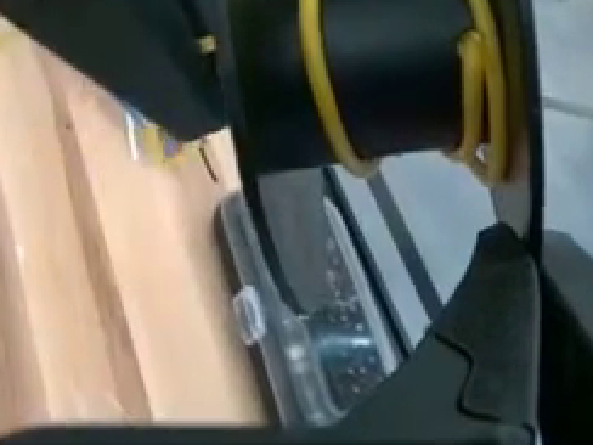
**How far is the surface at x=195, y=74 away from the dark spool at x=382, y=54?**
4.2 cm

**How far is the surface at x=341, y=382 away from the surface at x=178, y=91?**
28.7 cm

**How far is the surface at x=565, y=258 away from the surface at x=346, y=261?**
37.2 cm

**How far is the surface at x=195, y=100 away from the surface at x=219, y=312?**
30.0 cm

**What's the camera depth reading for the surface at x=346, y=261?**
46.0 cm

**How far does the camera sit from the dark spool at x=382, y=54?**
11.2 cm

**Distance of the surface at x=565, y=258 from the lens?**
8.8 cm

**How far does the camera sit from the surface at x=178, y=91?**
14.4 cm

